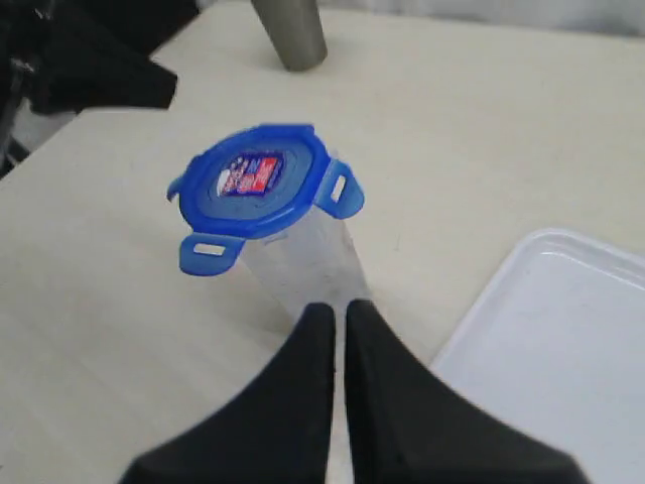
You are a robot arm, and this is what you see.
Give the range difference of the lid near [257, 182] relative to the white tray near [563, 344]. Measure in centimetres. -8.0
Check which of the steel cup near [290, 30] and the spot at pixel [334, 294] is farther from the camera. steel cup near [290, 30]
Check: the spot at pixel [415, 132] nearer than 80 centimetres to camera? yes
